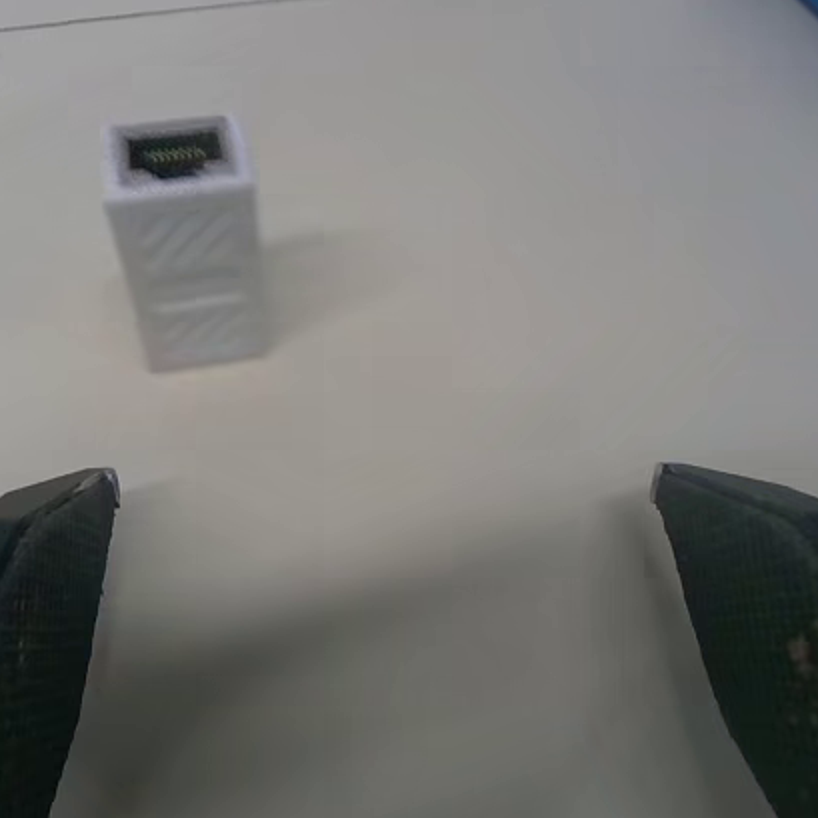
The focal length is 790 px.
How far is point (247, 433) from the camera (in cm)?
11.2
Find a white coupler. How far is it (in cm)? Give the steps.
Location: (185, 239)
Opposite edges: (171, 120), (199, 367)
Span in pixels = sqrt((199 - 171)^2 + (367 - 120)^2) = 249 px
Actual span ≈ 3.4 cm
Depth = focal length * actual span / span in pixels = 790 * 3.4 / 249 = 10.8 cm
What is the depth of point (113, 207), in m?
0.10
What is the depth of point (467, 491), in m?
0.11
